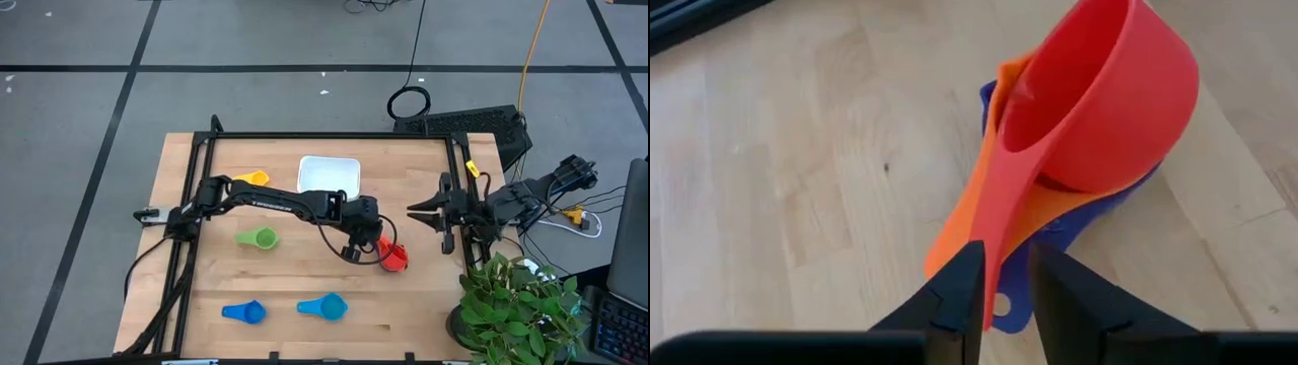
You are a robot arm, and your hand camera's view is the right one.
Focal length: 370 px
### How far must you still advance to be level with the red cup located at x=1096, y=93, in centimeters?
2.1 cm

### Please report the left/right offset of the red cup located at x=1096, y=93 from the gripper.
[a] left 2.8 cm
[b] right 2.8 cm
b

